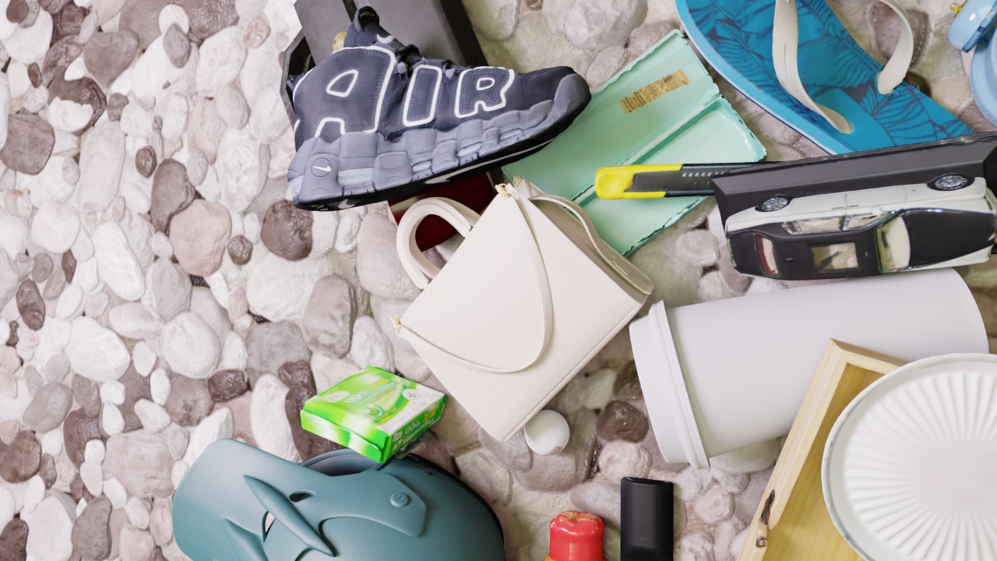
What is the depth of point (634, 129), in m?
0.586
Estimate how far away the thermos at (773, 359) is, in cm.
52.9
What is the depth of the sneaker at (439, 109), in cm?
57.5
